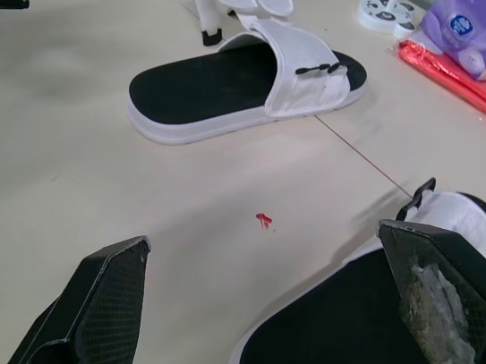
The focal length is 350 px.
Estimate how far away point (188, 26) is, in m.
0.38
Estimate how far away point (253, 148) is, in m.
0.30
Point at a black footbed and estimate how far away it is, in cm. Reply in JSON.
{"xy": [214, 85], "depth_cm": 31.9}
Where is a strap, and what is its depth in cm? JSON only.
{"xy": [300, 94], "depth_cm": 31.8}
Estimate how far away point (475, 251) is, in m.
0.07
